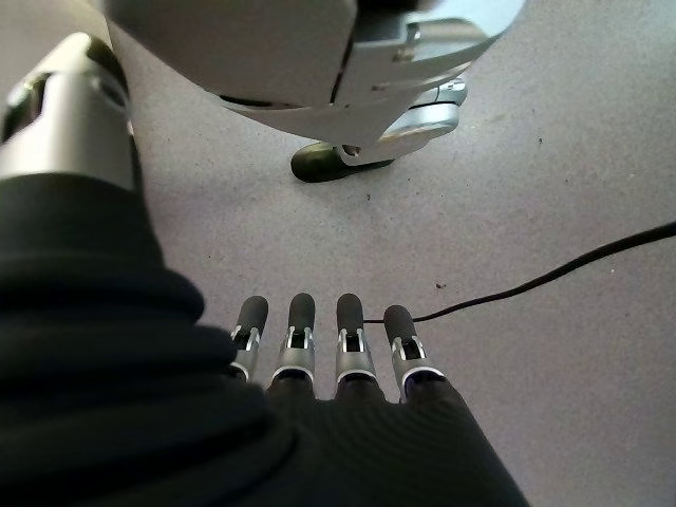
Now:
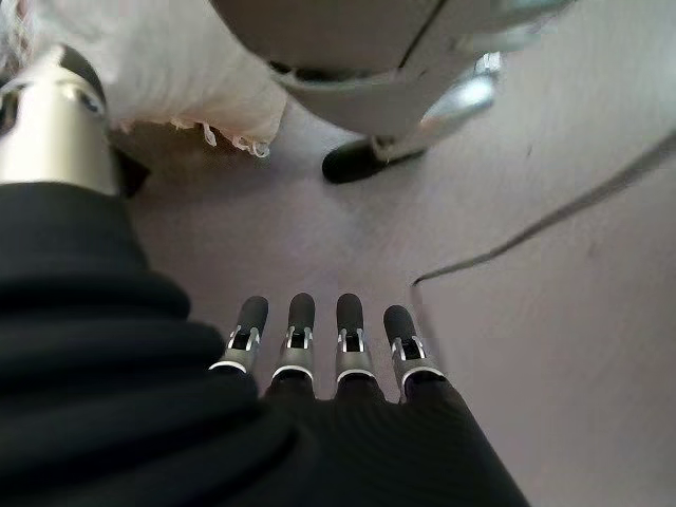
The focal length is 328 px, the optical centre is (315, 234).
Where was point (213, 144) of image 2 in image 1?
hidden
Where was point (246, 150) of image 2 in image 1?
hidden
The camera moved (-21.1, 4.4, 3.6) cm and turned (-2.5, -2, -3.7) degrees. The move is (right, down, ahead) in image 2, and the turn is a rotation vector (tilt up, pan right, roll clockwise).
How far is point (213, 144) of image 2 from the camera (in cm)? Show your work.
Same point in image 1: hidden, so can't triangulate
Depth ≈ 56.1 cm
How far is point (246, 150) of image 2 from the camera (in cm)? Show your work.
Same point in image 1: hidden, so can't triangulate
Depth ≈ 56.0 cm
